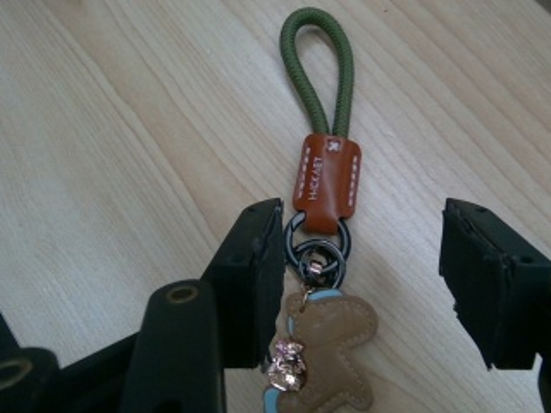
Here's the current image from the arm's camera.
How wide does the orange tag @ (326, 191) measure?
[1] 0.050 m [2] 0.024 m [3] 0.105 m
[2] 0.024 m
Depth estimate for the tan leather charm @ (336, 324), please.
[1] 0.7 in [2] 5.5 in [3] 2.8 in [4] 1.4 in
[2] 5.5 in
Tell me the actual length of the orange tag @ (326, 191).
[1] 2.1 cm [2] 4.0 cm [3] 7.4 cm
[2] 4.0 cm
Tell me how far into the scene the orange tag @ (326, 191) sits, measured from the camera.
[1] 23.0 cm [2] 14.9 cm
[2] 14.9 cm
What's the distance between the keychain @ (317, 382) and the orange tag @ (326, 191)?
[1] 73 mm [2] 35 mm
[1] 73 mm
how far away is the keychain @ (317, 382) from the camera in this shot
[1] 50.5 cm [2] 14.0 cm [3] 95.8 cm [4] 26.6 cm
[2] 14.0 cm
